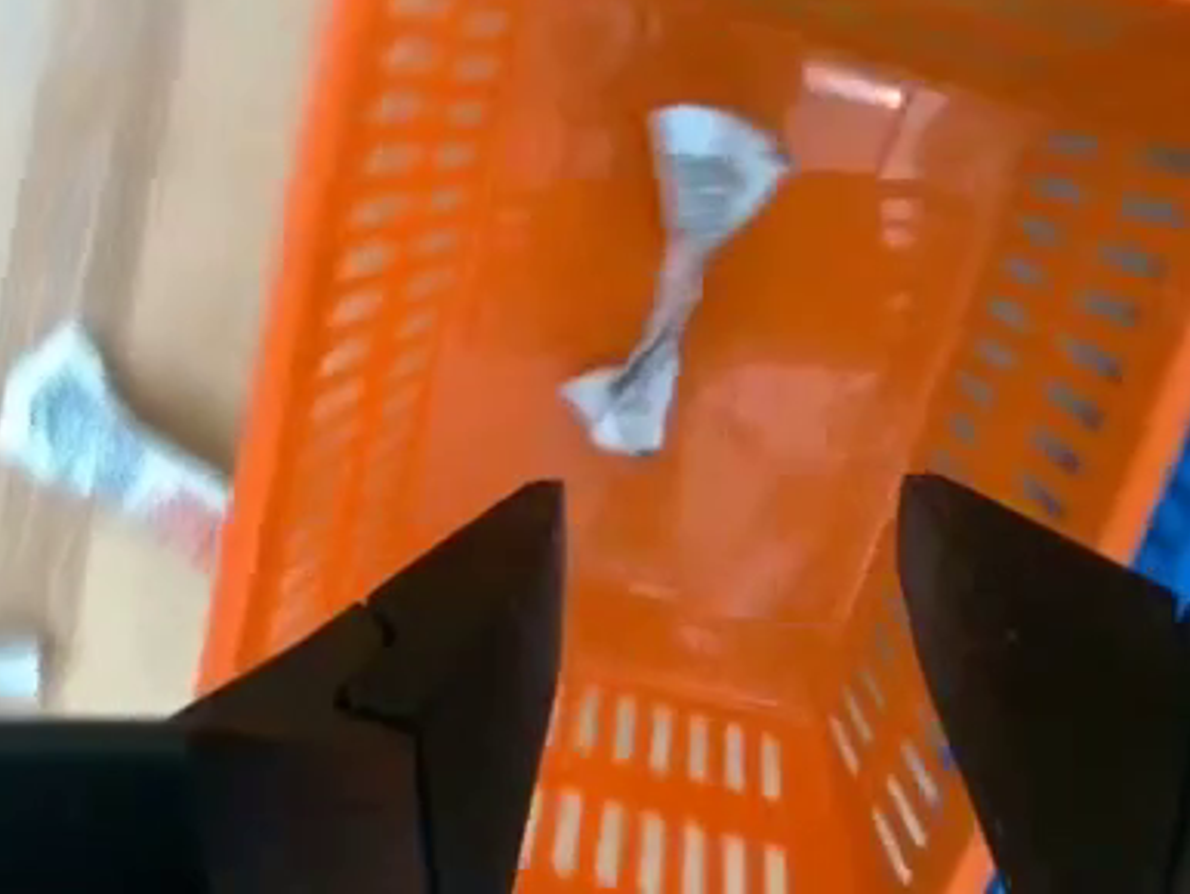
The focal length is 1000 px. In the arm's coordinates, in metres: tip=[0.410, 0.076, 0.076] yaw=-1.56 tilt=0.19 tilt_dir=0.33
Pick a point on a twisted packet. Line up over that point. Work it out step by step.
Twisted packet: pixel (670, 275)
Where the gripper would land: (716, 379)
Error right in the image ≈ -0.009 m
Error up in the image ≈ 0.019 m
Image right, in the arm's axes = (cos(yaw), sin(yaw)) = (cos(-1.56), sin(-1.56)) = (0.011, -1.000)
Image up, in the arm's axes = (-sin(yaw), cos(yaw)) = (1.000, 0.011)
Move = error right × image right + error up × image up = -0.009 × (0.011, -1.000) + 0.019 × (1.000, 0.011) = (0.019, 0.009) m
New position = tip + move = (0.410, 0.076) + (0.019, 0.009) = (0.429, 0.085) m
Length of the move = √(0.019² + 0.009²) = 0.021 m
Lined up to begin with (within 0.02 m)? 0.021 ≥ 0.02, so no
